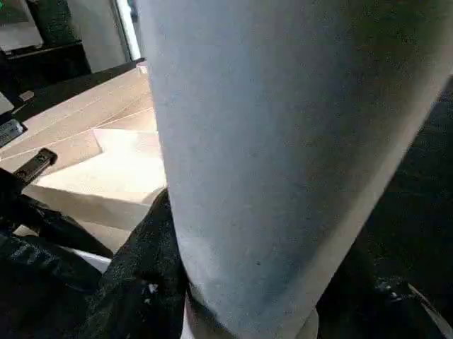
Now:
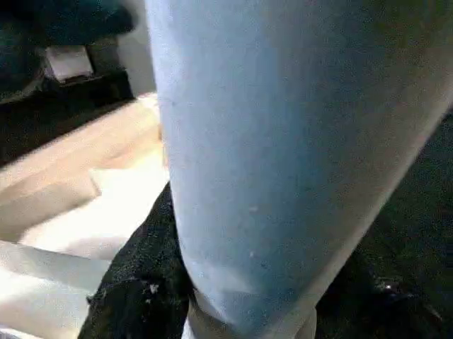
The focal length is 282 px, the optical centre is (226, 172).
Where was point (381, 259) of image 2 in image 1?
on the gripper
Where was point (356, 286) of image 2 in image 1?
on the gripper
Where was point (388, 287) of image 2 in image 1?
on the gripper
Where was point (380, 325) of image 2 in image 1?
on the gripper
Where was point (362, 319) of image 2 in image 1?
on the gripper
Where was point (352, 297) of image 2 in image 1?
on the gripper
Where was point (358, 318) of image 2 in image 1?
on the gripper
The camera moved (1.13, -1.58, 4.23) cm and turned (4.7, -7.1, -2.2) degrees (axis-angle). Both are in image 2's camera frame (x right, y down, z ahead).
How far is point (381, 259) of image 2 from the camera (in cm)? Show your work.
Same point in image 1: it moves with the camera, so can't triangulate
Depth ≈ 7.2 cm
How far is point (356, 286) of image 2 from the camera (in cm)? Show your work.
Same point in image 1: it moves with the camera, so can't triangulate
Depth ≈ 7.2 cm
